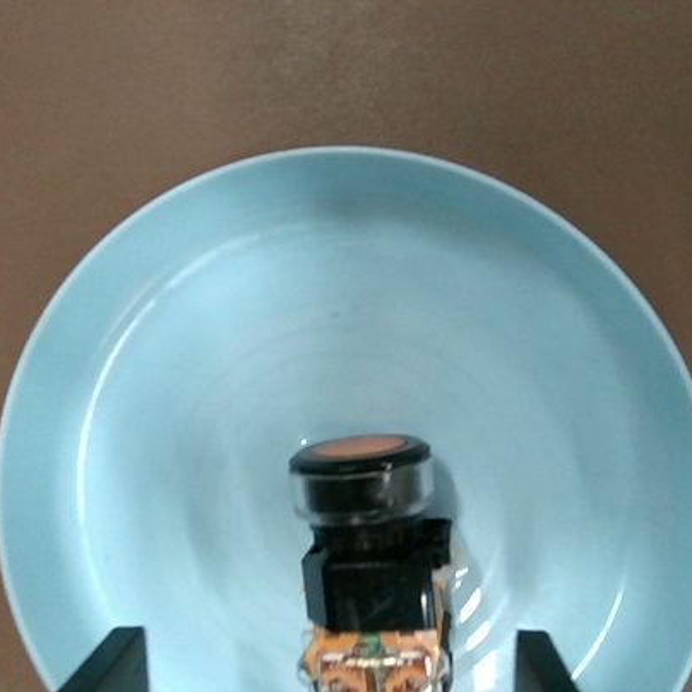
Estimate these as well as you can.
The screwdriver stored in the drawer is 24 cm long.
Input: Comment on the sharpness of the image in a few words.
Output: Slightly soft and grainy.
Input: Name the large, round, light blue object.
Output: A plate.
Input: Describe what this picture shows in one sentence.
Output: A push-button switch with a black body and an orange top sits on a light blue plate on a brown surface, with dark gripper tips at the bottom edge.
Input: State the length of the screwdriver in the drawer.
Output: The screwdriver in the drawer is 24 cm long.
